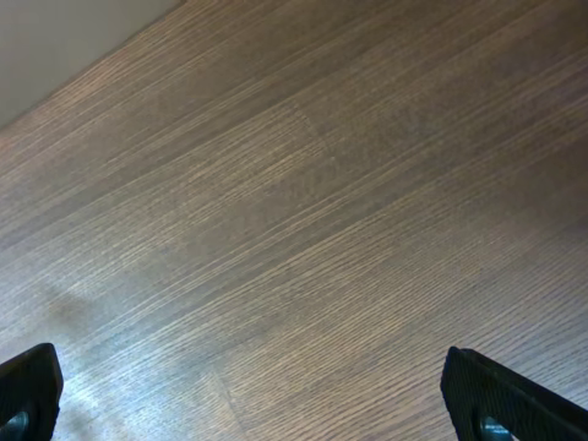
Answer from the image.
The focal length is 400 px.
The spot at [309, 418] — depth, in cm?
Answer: Close to 30.0 cm.
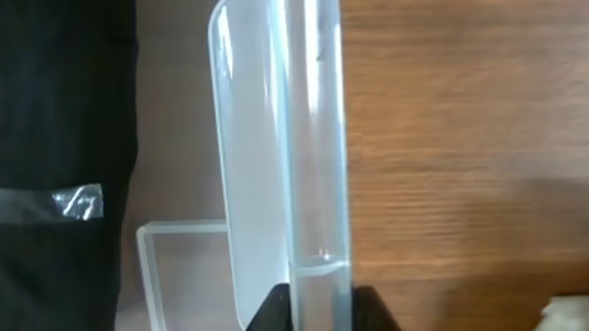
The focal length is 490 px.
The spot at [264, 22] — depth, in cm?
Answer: Close to 20.1 cm.
